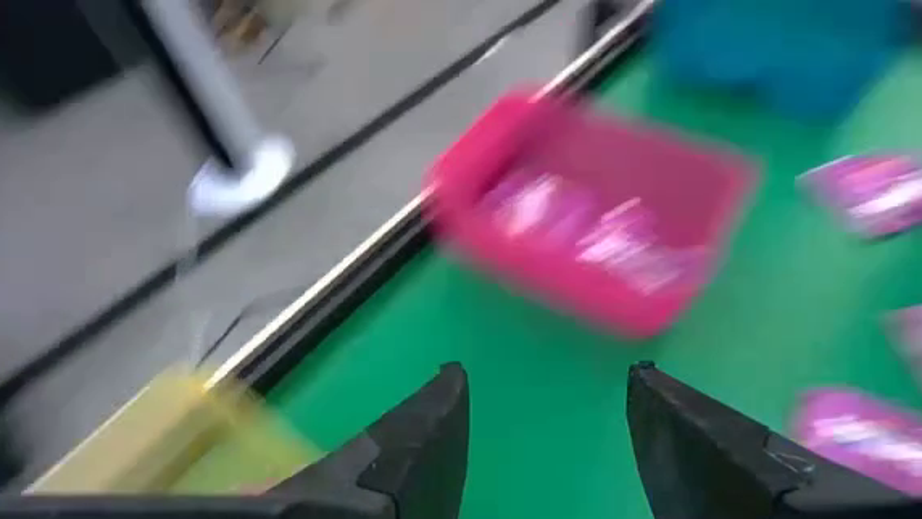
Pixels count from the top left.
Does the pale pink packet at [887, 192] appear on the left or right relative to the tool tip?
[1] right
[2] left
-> 1
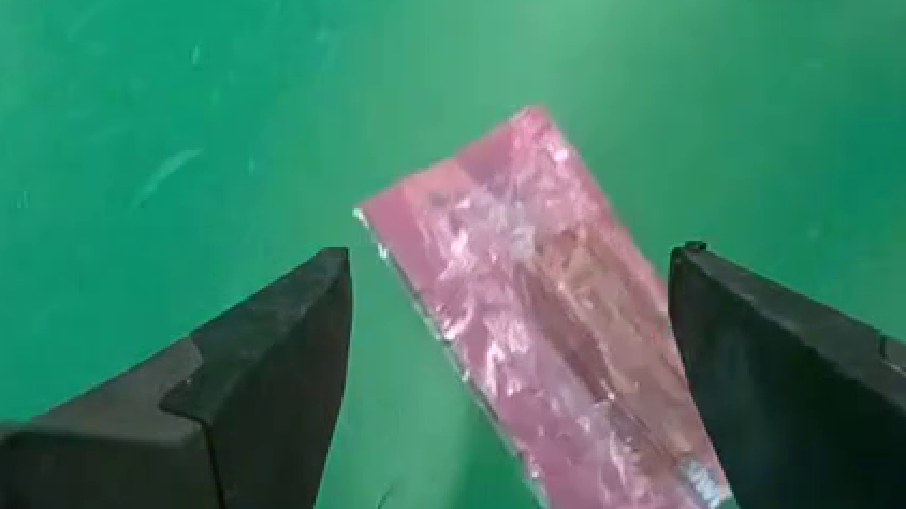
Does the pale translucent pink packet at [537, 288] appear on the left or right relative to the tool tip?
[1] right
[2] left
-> 1
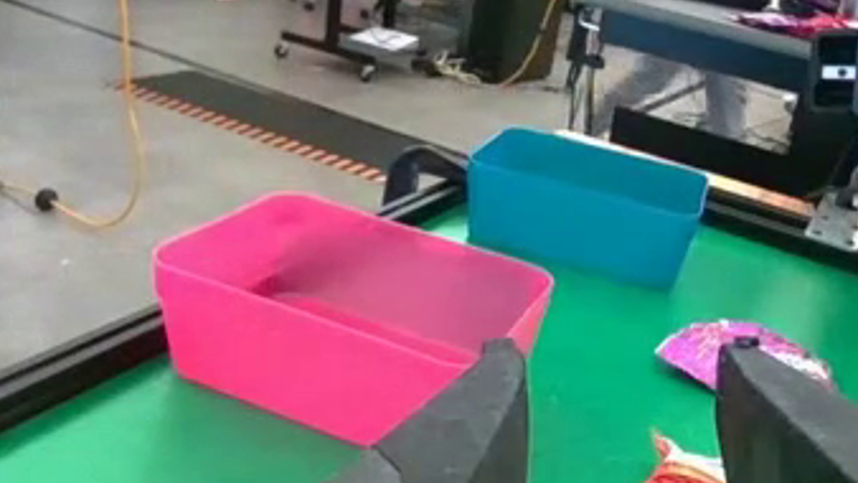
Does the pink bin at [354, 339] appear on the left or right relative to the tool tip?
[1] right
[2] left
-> 2
